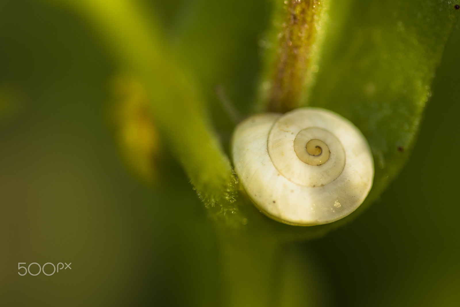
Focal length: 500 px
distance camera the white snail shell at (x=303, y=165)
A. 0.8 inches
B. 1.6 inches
B.
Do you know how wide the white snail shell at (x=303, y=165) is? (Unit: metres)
0.012 metres
